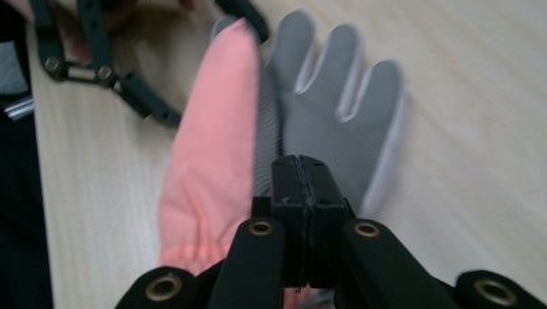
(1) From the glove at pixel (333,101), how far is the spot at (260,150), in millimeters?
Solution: 50 millimetres.
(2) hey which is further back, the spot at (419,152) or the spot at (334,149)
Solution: The spot at (419,152).
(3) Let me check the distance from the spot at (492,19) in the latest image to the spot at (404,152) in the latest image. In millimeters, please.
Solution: 124 millimetres.
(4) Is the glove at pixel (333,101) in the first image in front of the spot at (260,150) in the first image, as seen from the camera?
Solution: No.
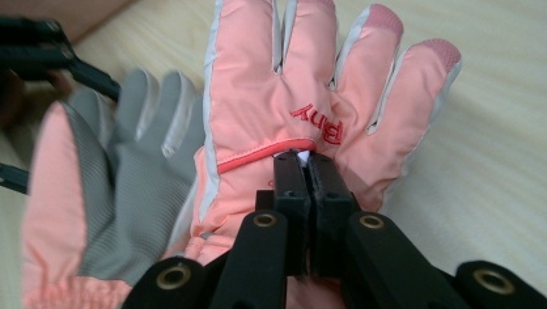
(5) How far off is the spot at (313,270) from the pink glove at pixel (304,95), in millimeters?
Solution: 67 millimetres.
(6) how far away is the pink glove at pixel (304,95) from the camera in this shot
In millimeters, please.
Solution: 116 millimetres.
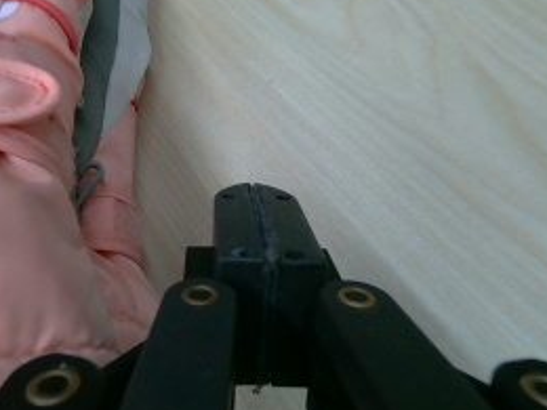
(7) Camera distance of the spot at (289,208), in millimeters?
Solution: 95 millimetres.
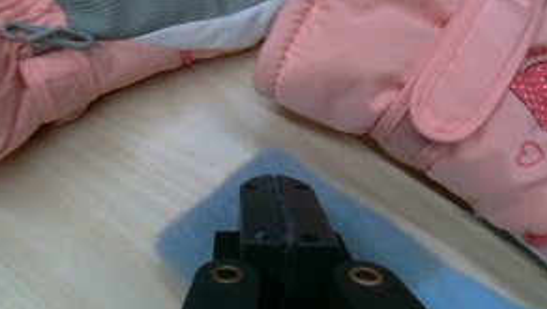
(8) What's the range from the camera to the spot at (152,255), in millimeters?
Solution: 131 millimetres.
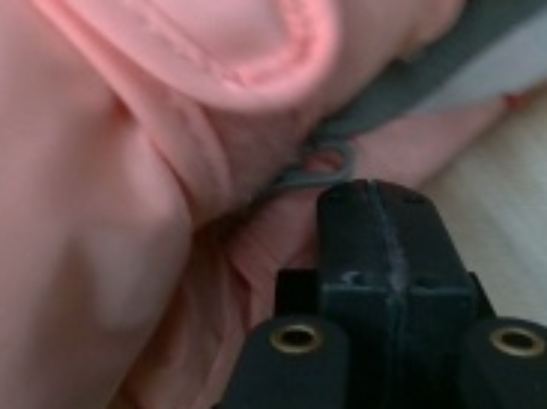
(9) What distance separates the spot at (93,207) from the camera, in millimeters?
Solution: 81 millimetres.
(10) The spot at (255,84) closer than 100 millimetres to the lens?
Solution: Yes.
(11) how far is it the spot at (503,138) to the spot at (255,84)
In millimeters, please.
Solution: 62 millimetres.
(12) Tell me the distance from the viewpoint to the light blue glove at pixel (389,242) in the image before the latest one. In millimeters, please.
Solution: 140 millimetres.
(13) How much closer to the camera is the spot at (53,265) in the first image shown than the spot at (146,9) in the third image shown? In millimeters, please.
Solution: 25 millimetres.
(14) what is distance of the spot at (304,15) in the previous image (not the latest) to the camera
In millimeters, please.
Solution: 135 millimetres.
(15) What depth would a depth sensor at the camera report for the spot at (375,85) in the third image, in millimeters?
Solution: 166 millimetres.
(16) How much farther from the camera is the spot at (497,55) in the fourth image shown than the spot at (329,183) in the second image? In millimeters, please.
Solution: 40 millimetres.
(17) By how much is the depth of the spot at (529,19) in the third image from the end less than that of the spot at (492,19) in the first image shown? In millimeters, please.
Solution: 32 millimetres.
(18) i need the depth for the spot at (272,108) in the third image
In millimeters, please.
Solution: 165 millimetres.
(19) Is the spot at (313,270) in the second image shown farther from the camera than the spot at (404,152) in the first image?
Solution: No.
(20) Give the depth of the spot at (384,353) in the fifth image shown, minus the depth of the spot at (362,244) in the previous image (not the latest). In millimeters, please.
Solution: -62 millimetres.
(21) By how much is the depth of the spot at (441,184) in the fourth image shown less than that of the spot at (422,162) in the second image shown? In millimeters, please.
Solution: 24 millimetres.
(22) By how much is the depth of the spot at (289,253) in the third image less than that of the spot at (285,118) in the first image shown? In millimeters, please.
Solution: 80 millimetres.
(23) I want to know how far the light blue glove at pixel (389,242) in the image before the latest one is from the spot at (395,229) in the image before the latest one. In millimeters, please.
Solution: 6 millimetres.
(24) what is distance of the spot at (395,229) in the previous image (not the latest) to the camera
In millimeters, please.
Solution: 142 millimetres.
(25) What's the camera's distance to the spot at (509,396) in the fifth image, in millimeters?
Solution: 60 millimetres.
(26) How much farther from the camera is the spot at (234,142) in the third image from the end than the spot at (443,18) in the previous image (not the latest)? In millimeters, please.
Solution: 32 millimetres.
